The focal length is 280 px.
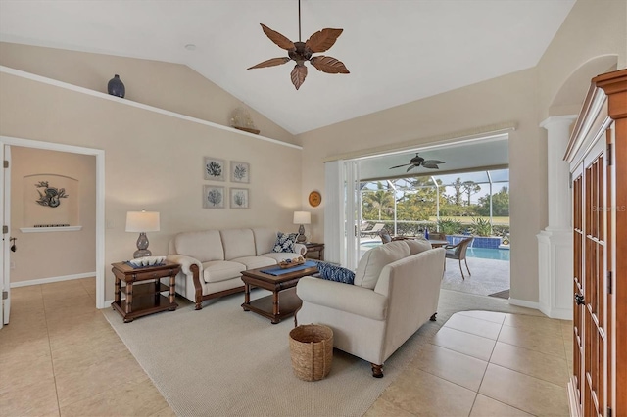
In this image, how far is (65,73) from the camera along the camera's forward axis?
12.2 ft

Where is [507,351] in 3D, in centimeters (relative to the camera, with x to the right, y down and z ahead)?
(175, 129, 255)

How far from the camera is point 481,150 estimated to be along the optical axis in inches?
236

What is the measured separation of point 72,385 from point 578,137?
3.46m

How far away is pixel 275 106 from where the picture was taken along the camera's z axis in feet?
18.6

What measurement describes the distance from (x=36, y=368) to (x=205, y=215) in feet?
9.49

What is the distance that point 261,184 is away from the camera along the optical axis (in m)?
5.77

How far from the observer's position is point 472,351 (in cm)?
255

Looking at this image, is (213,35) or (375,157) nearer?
(213,35)

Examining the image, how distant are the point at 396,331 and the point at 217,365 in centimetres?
150

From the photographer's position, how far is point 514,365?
2330 millimetres

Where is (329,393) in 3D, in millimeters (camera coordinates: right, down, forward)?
(112, 1282, 1974)

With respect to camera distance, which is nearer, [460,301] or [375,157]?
[460,301]

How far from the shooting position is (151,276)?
341cm

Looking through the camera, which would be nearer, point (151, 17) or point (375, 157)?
point (151, 17)

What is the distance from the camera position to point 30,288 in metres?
4.56

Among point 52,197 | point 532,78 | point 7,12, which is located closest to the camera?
point 7,12

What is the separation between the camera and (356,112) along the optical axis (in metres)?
5.39

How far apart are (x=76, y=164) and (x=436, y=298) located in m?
6.39

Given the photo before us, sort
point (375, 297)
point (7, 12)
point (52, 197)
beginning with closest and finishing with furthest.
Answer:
point (375, 297) < point (7, 12) < point (52, 197)

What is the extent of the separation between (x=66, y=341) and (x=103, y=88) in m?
3.28

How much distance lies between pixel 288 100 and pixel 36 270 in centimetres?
527

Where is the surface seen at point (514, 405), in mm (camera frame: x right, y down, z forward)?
(1321, 1295, 1865)
